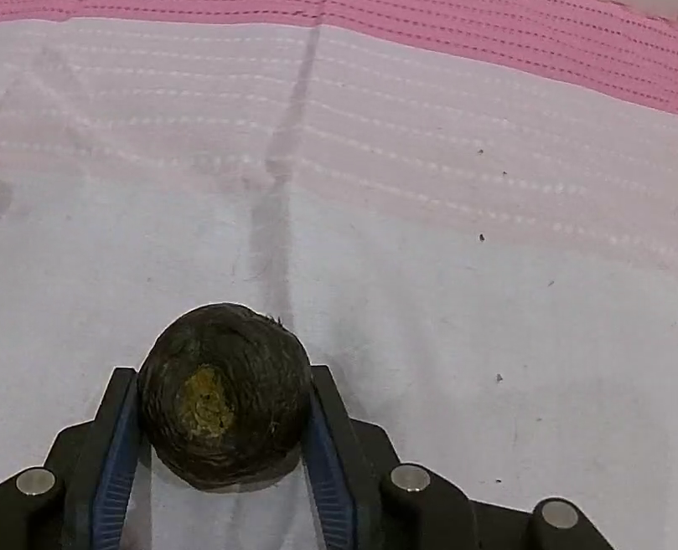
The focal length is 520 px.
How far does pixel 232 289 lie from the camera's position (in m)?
0.146

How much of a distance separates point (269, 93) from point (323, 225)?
7.8 centimetres

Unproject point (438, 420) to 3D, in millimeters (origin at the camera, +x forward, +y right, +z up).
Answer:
(131, 27, -38)

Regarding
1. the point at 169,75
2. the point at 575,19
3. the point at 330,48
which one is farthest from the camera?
the point at 575,19

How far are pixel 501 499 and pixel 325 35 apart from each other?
0.221 m

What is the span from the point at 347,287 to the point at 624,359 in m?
0.097

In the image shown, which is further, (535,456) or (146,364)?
(535,456)

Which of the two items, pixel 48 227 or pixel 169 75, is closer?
pixel 48 227

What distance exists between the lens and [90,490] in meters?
0.071

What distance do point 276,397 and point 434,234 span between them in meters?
0.088

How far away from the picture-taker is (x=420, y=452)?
0.125m

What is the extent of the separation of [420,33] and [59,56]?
194 millimetres

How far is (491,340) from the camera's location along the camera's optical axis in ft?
0.488

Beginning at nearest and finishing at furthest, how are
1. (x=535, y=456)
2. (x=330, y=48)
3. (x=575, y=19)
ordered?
(x=535, y=456)
(x=330, y=48)
(x=575, y=19)

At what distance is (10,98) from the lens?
193 mm

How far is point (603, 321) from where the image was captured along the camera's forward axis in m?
0.159

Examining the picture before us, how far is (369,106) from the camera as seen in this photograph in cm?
21.0

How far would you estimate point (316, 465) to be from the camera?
10.2 centimetres

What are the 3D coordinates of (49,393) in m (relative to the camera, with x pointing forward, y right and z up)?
(0.118, -0.075, -0.033)

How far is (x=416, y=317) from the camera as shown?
0.491 feet

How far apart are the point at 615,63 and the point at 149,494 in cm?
34.1

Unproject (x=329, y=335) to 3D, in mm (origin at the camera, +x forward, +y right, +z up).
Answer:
(140, -2, -16)
